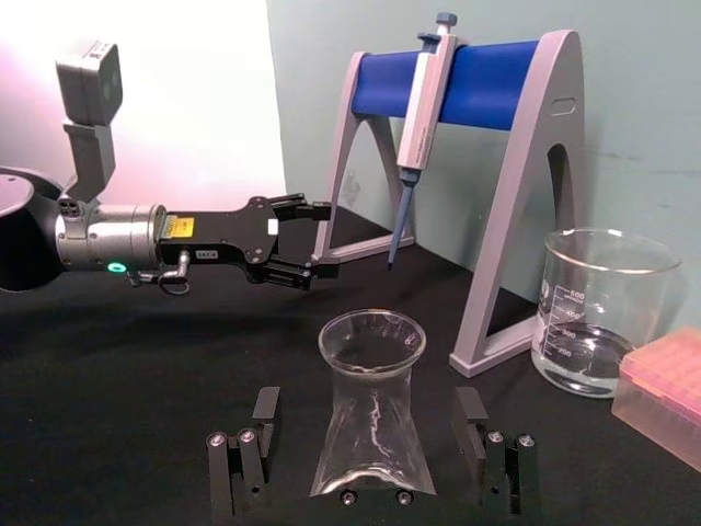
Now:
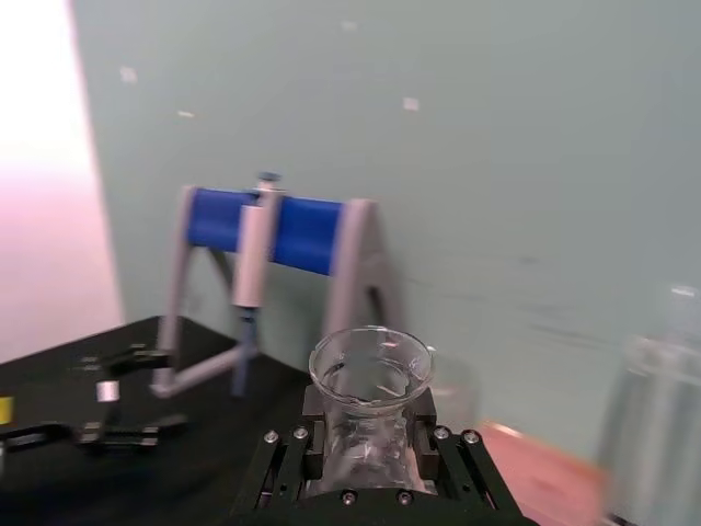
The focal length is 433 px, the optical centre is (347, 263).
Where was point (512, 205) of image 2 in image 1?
out of view
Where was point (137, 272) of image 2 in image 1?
[301, 163]
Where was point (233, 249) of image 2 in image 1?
[400, 113]
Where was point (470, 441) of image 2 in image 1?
on the gripper
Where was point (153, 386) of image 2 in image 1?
[310, 254]
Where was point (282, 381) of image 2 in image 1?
[432, 269]
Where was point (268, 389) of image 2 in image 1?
[418, 273]
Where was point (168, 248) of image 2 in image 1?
[331, 136]
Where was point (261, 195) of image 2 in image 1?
[436, 40]
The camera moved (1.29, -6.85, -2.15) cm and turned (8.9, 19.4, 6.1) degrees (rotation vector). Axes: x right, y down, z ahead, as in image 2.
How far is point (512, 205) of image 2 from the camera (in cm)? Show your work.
In image 1: out of view, so can't triangulate
Depth by eye ~ 38.5 cm
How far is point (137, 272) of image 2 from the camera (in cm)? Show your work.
In image 1: (301, 163)
Lens distortion: small
Without the rotation = (301, 163) rotated by (-8.9, -19.4, -6.1) degrees = (136, 240)
Parallax in y = 240 - 272 = -32 px
Pixels from centre = 240 - 263 = -23 px
Depth = (focal length * move down - pixels from centre * move ahead) / parallax = (433 * (-6.85) - (-23) * (-2.15)) / (-32) = (-2966.05 - 49.45) / (-32) = -3015.5 / (-32) = 94.2 cm
